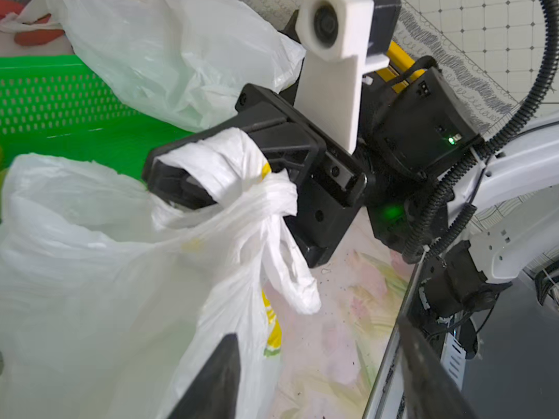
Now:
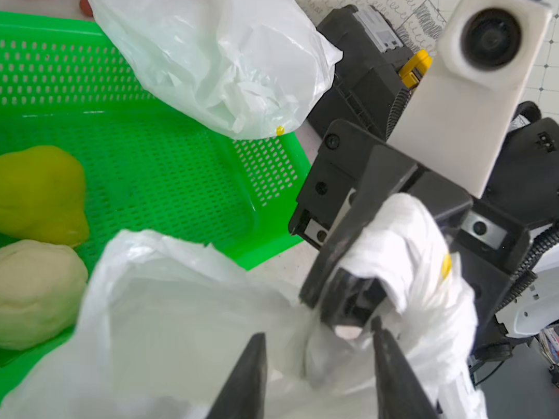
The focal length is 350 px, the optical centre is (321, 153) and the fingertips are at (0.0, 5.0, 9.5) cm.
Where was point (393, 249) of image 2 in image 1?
[205, 156]
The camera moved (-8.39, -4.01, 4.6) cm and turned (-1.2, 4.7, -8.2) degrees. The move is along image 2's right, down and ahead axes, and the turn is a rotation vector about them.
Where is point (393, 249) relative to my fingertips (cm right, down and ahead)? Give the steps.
Match in image 1: (205, 156)
Lens distortion: small
Without the rotation = (205, 156) rotated by (1.2, -4.7, 8.2) degrees = (174, 129)
Parallax in x = 174 - 393 = -219 px
Pixels from centre = 174 - 321 = -147 px
Depth = (focal length · move right - pixels from centre · move ahead) / parallax = (350 · (-8.39) - (-147) · 4.6) / (-219) = (-2936.5 - (-676.2)) / (-219) = -2260.3 / (-219) = 10.3 cm
Right of the camera ≈ 2.1 cm
Down from the camera ≈ 2.6 cm
Offset = (right, down, depth) - fingertips = (2.1, 2.6, 10.3) - (0.0, 5.0, 9.5) = (2.1, -2.4, 0.8) cm
Between the fingers? no
